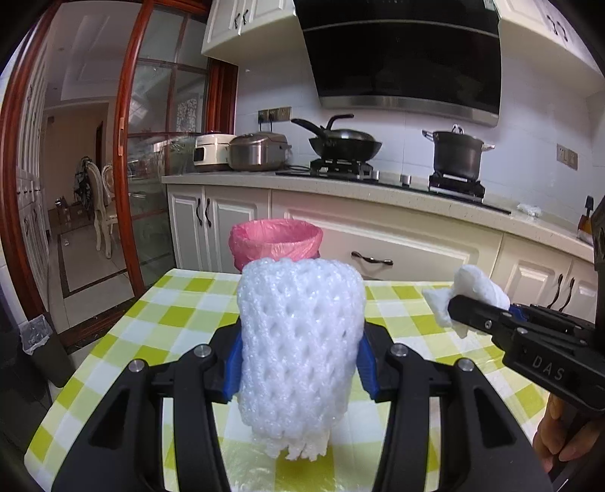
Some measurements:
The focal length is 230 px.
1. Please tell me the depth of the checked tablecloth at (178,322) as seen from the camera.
About 35 cm from the camera.
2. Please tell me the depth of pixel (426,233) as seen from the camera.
About 57 cm from the camera.
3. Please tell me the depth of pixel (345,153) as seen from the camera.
About 81 cm from the camera.
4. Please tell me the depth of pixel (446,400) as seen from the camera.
About 6 cm from the camera.
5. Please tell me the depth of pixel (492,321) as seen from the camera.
About 10 cm from the camera.
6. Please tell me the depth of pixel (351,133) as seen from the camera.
About 81 cm from the camera.
